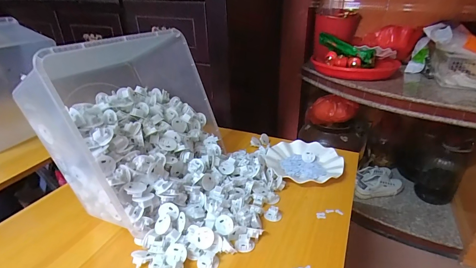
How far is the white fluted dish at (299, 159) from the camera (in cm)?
68.5
